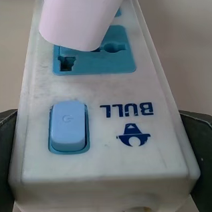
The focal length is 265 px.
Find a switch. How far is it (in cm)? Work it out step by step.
Location: (68, 128)
Edges: (49, 127), (87, 127)
Size in pixels = 87 - 49 = 38 px
True size ≈ 1.2 cm
Depth = focal length × true size / size in pixels = 265 × 1.2 / 38 = 8.4 cm
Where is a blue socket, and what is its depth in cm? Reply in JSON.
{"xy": [95, 56], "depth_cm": 10.5}
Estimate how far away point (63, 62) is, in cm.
10.6
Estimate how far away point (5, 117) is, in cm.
8.3
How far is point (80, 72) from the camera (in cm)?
10.0
